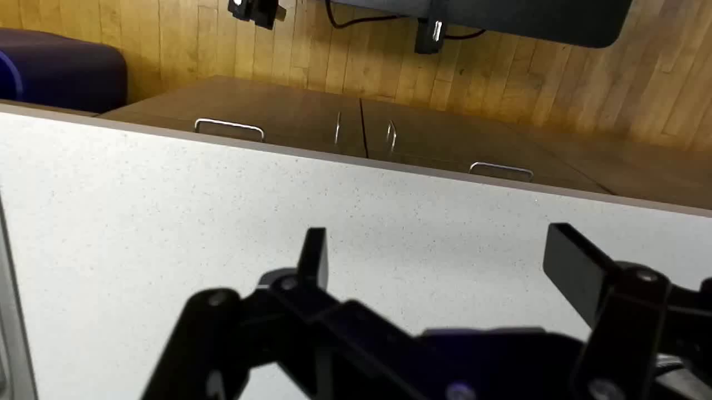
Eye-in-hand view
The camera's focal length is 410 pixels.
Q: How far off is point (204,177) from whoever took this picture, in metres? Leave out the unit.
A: 0.524
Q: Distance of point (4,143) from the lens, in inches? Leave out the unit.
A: 19.8
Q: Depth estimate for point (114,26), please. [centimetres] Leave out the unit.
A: 137.7
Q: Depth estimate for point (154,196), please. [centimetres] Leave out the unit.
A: 53.4
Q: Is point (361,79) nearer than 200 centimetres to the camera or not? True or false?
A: true
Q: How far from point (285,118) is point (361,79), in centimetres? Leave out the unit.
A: 67.3
